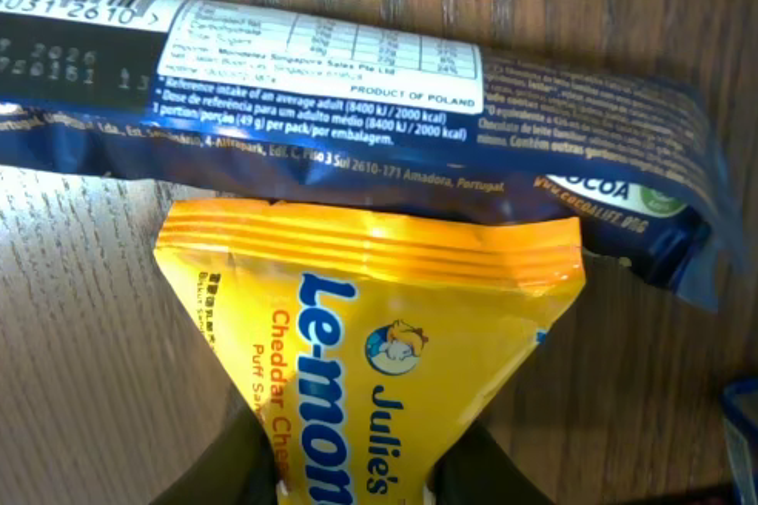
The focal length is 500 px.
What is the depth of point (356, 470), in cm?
7.3
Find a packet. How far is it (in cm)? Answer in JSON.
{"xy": [264, 103], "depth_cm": 6.4}
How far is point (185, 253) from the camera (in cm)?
7.0
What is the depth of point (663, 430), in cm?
11.3
